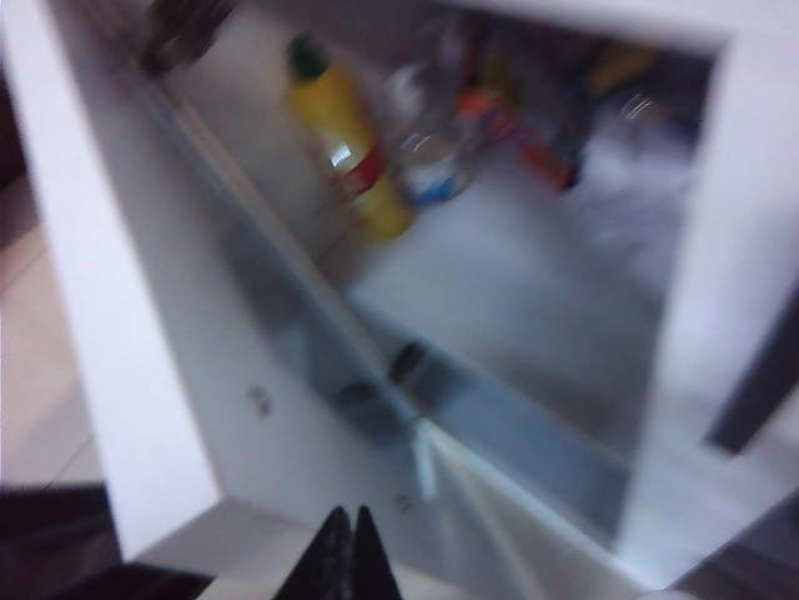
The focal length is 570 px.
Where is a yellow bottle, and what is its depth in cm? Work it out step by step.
Position in the image: (326, 103)
Edges: (315, 152), (371, 124)
Size in pixels = sqrt((371 - 315)**2 + (152 - 124)**2) = 63 px
Real size ~ 5.6 cm
Depth = focal length * real size / size in pixels = 570 * 5.6 / 63 = 50.7 cm
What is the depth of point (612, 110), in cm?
62.4
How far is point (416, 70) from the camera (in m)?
0.507
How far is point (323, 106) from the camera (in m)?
0.471
